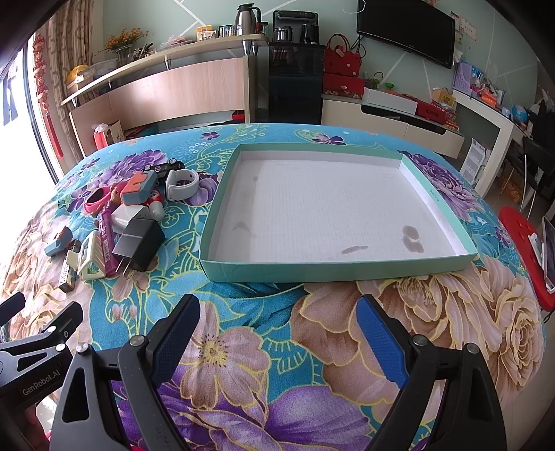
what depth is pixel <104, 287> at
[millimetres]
Approximately 169mm.
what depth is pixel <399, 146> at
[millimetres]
Approximately 394mm.
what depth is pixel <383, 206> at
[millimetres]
Approximately 251mm.
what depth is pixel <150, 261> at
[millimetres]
Approximately 196mm.
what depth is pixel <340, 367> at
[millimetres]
Approximately 131mm.
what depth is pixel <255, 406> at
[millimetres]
Approximately 112mm.
